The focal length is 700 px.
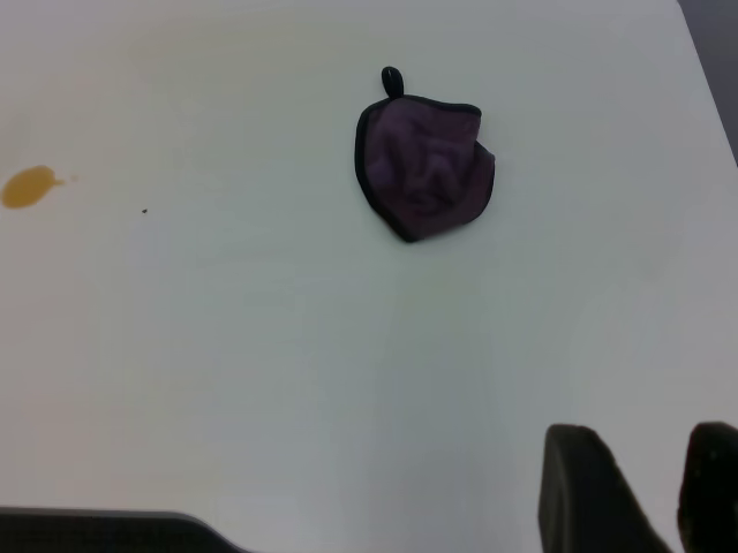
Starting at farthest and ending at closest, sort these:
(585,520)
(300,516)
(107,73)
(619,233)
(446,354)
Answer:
(107,73) > (619,233) > (446,354) > (300,516) > (585,520)

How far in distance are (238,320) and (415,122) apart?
238 mm

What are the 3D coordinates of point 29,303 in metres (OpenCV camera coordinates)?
(-0.252, 0.016, 0.536)

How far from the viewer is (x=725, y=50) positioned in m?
0.743

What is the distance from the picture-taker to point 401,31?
2.335 ft

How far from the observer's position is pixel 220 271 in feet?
1.826

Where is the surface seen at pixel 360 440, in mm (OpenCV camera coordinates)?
(-2, 110, 489)

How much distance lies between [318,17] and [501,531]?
52.1 centimetres

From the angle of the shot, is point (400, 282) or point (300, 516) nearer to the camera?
point (300, 516)

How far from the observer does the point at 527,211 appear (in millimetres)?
599

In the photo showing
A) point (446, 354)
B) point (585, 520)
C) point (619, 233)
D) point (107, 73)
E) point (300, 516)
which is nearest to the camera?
point (585, 520)

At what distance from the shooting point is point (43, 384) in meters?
0.503

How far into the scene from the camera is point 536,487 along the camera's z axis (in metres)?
0.476

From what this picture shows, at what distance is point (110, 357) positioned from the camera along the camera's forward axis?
51.5cm

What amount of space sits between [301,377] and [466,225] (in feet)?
0.632

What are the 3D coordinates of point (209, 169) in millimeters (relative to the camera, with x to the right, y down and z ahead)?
(-133, -98, 609)

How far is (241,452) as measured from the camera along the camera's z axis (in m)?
0.482

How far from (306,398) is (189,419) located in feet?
0.270

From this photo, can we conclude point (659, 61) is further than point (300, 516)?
Yes

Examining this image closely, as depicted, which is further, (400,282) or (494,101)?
(494,101)

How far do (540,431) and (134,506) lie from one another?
0.279 metres

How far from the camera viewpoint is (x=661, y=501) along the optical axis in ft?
1.557

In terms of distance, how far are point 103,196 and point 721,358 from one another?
1.662 feet
